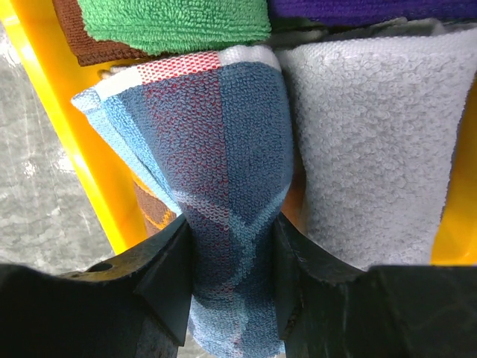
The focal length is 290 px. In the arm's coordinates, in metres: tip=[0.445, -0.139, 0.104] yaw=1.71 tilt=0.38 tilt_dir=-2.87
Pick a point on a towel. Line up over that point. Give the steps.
Towel: pixel (176, 26)
Going straight down, the gripper lands at: (234, 213)
Offset right in the picture ~ -0.013 m
Offset up in the picture ~ 0.086 m
Picture right, in the arm's axes = (cos(yaw), sin(yaw)) = (cos(1.71), sin(1.71)) = (-0.139, 0.990)
Picture up, in the arm's axes = (-sin(yaw), cos(yaw)) = (-0.990, -0.139)
Move = offset right * picture right + offset up * picture up = -0.013 * (-0.139, 0.990) + 0.086 * (-0.990, -0.139) = (-0.083, -0.025) m
New position = tip + move = (0.445, -0.139) + (-0.083, -0.025) = (0.362, -0.164) m
Distance to move = sqrt((-0.083)**2 + (-0.025)**2) = 0.087 m
Already lined up (within 0.02 m)? 0.087 >= 0.02, so no
